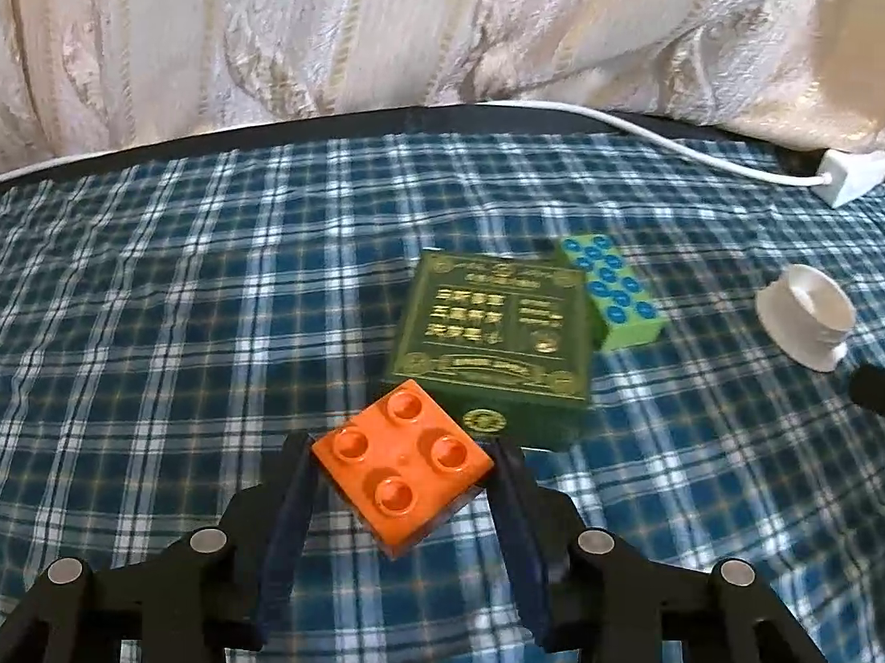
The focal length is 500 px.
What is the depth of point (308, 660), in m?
0.116
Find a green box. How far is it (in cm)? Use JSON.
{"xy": [499, 348], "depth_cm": 15.6}
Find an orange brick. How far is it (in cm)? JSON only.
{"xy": [402, 474], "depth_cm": 10.3}
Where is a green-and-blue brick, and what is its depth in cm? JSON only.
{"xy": [615, 296], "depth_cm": 19.8}
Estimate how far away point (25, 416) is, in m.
0.168
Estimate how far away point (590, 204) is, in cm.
26.6
